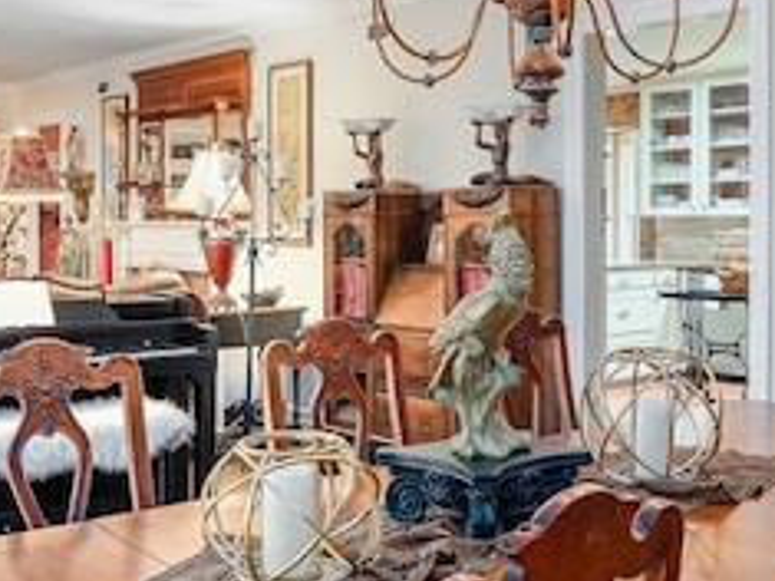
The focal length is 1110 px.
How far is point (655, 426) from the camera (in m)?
2.104
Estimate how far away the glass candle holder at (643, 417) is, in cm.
212.5
